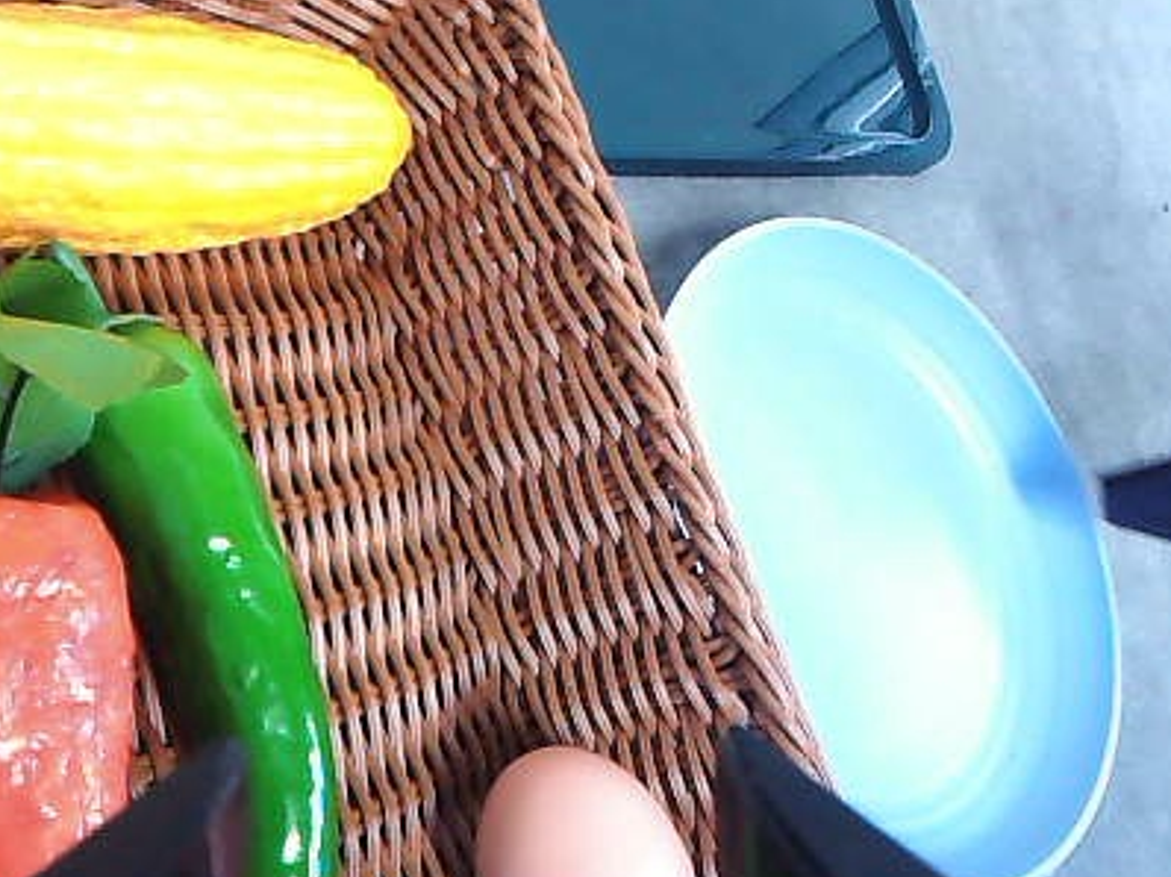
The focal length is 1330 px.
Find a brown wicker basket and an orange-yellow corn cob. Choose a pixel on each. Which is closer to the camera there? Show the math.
Brown wicker basket: at (522, 478), depth ≈ 31.0 cm
Orange-yellow corn cob: at (77, 119), depth ≈ 23.9 cm
Compare the depths: 23.9 < 31.0
Closer to the camera: orange-yellow corn cob
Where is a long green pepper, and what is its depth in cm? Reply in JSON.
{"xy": [228, 625], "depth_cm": 24.3}
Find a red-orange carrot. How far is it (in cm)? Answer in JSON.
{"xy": [4, 669], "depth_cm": 21.1}
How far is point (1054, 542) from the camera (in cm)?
45.4
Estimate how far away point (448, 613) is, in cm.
30.7
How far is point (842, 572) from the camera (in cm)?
40.7
